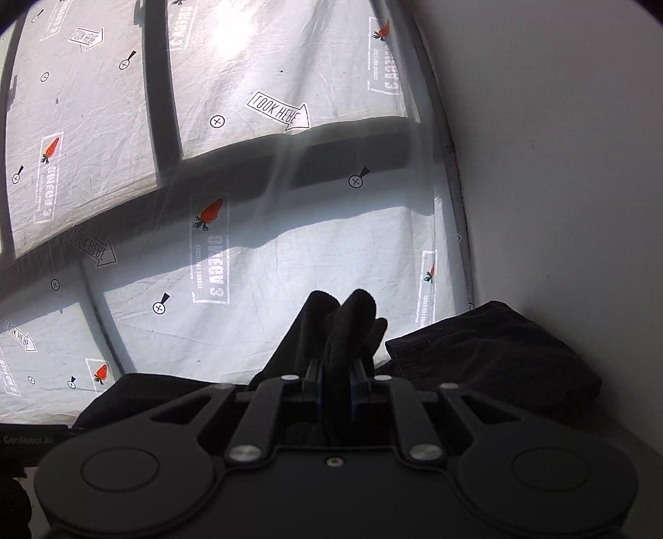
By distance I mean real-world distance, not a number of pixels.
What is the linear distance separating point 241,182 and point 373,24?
485 mm

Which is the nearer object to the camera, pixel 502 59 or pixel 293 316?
pixel 502 59

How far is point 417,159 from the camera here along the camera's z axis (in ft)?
1.969

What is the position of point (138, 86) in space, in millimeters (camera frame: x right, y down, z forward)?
(-433, -434, 451)

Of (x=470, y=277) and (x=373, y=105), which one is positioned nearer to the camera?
(x=373, y=105)

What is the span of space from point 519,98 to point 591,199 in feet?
0.673

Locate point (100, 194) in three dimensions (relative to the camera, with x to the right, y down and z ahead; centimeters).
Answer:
(-50.6, -19.7, 48.7)

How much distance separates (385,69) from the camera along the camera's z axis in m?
0.549

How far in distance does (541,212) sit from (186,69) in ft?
2.439

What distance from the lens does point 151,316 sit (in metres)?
0.567

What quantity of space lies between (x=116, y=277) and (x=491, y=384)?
0.713m

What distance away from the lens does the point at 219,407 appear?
0.075 meters

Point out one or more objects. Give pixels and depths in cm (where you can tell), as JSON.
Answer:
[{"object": "black garment", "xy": [348, 327]}, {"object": "cloth", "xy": [497, 356], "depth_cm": 42.3}]

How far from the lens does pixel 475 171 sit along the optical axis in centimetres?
57.5

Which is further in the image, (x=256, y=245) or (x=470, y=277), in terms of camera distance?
(x=470, y=277)

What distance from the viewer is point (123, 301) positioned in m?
0.542

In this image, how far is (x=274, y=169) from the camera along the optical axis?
1.815 ft

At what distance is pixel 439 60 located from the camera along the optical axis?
0.523 m
